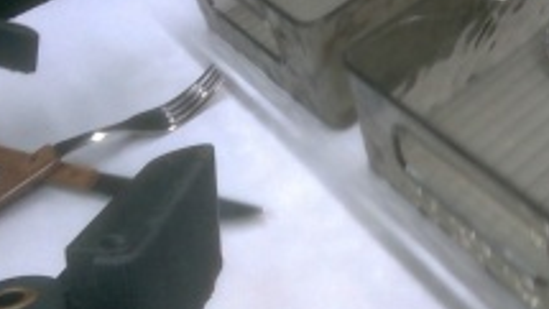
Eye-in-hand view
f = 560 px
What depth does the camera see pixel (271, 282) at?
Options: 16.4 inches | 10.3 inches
10.3 inches
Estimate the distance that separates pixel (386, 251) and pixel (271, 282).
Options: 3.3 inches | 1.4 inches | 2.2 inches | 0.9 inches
2.2 inches
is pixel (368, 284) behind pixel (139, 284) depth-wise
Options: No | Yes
Yes
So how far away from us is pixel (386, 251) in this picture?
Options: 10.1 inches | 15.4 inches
10.1 inches
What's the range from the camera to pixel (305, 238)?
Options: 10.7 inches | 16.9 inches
10.7 inches
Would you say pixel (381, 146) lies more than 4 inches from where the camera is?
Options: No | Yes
Yes
